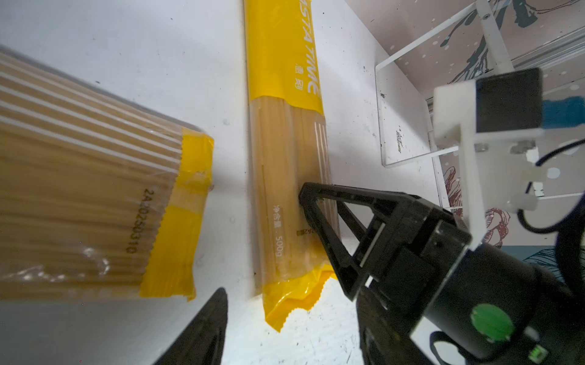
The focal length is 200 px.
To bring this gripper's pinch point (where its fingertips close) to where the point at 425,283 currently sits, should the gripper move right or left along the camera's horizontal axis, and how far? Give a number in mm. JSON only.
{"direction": "right", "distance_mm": 64}

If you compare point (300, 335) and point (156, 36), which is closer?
point (156, 36)

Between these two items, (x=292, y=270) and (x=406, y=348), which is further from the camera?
(x=292, y=270)

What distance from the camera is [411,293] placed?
0.10m

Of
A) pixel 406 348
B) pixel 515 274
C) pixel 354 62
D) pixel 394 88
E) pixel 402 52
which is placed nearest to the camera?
pixel 406 348

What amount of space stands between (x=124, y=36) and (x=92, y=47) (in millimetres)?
19

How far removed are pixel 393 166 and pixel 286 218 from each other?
24.6 cm

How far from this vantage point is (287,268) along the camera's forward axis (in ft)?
0.46

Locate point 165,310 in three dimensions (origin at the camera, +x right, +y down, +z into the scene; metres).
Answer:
(-0.067, 0.066, 0.110)

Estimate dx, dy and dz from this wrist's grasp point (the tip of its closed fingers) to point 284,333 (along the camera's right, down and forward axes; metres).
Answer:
(-0.004, 0.057, 0.059)

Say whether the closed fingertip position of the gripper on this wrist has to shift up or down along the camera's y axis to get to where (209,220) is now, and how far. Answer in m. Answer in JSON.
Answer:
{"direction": "up", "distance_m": 0.025}

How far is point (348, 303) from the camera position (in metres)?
0.21

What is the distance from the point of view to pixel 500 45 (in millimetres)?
258

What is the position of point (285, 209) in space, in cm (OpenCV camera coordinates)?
(-0.4, 2.2, 15.1)

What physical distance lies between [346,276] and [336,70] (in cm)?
26.7

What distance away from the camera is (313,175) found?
0.575ft

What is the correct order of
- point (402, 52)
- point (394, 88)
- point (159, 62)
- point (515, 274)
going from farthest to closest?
point (394, 88) → point (402, 52) → point (159, 62) → point (515, 274)

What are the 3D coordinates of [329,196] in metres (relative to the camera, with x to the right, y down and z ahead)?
(0.028, 0.012, 0.149)

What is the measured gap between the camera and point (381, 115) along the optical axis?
0.37 metres

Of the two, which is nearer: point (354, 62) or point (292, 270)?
point (292, 270)

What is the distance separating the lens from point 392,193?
11.8cm

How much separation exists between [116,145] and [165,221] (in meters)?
0.04

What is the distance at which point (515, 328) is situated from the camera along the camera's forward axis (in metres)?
0.09

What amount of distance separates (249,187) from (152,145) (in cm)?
7.2

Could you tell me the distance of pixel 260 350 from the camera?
0.14 meters

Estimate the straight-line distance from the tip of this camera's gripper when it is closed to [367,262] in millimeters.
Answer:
49

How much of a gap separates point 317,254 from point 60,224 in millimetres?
141
